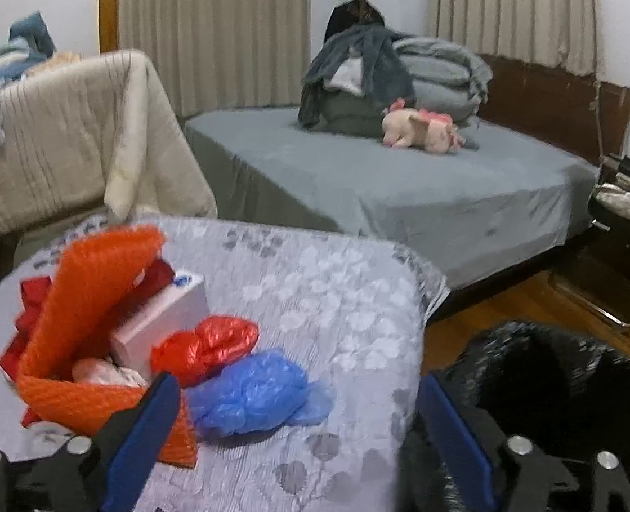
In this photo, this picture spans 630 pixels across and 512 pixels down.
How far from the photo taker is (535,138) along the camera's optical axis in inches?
75.97

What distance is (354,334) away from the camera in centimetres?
31.1

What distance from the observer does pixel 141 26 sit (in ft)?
5.818

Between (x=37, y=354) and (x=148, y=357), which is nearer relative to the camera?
(x=37, y=354)

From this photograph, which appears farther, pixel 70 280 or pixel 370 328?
pixel 370 328

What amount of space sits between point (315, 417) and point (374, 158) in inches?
36.07

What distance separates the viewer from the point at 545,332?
0.268m

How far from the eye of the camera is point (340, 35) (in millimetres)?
1338

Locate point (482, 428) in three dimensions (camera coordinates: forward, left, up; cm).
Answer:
(7.6, -4.6, -4.5)

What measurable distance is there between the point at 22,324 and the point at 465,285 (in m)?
1.065

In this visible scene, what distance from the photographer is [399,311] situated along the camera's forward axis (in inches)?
13.38

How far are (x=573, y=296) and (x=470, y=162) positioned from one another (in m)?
0.757

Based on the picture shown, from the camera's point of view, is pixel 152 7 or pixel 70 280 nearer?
pixel 70 280

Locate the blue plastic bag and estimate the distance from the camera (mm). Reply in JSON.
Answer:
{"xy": [259, 395], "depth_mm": 208}

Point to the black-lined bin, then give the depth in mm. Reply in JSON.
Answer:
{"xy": [580, 423], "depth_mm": 257}

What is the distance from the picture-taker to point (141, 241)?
21.7cm

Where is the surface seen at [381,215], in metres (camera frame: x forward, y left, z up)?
(0.740, -0.144, 0.089)

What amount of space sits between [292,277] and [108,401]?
0.253 metres

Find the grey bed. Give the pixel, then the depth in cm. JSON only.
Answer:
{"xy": [383, 181], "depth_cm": 82.3}

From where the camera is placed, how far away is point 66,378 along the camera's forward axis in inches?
8.27
